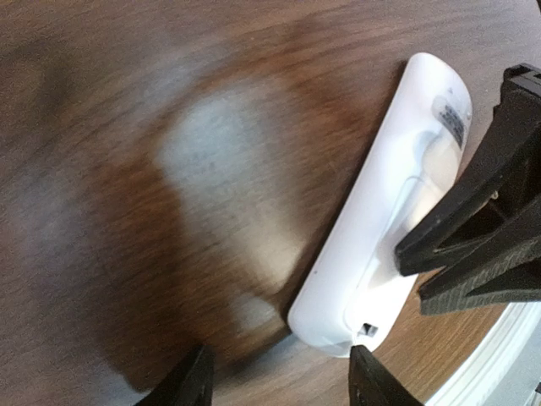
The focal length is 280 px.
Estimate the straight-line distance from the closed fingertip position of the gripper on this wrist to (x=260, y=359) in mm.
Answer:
16

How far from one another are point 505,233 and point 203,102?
0.100m

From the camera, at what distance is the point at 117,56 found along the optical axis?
0.242ft

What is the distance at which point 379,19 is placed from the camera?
0.110 meters

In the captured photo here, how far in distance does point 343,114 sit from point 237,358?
105mm

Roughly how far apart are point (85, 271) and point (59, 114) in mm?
52

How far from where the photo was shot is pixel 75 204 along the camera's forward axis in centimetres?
7.5

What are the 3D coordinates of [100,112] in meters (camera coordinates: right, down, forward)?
(-0.056, -0.031, 0.074)

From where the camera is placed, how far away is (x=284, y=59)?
9.5 centimetres

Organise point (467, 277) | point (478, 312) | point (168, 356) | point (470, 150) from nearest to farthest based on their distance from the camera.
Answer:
point (467, 277) → point (168, 356) → point (470, 150) → point (478, 312)

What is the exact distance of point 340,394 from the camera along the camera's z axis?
0.407 feet

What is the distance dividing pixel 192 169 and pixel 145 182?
0.61 inches

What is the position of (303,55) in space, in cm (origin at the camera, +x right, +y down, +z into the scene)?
(1.0, -6.0, 9.8)

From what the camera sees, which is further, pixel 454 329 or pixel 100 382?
pixel 454 329

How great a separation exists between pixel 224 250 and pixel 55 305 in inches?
2.55

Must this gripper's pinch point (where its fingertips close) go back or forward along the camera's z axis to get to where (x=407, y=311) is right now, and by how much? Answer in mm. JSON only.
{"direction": "forward", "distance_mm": 41}

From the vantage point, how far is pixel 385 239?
0.311 ft

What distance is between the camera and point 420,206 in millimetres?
98

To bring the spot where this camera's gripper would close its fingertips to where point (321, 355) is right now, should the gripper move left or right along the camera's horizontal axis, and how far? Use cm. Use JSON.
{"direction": "right", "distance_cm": 1.9}

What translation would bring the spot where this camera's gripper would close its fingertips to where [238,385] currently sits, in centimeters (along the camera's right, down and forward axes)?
(-1.7, 1.9, 0.9)

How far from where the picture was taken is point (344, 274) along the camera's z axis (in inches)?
3.71

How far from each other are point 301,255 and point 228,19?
0.303 feet

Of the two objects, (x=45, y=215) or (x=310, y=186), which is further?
(x=310, y=186)

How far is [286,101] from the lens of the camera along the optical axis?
9.8cm

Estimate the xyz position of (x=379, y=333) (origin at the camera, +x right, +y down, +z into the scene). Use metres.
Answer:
(0.039, 0.047, 0.098)

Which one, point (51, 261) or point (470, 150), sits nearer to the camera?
point (51, 261)

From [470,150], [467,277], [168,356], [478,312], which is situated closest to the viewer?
[467,277]
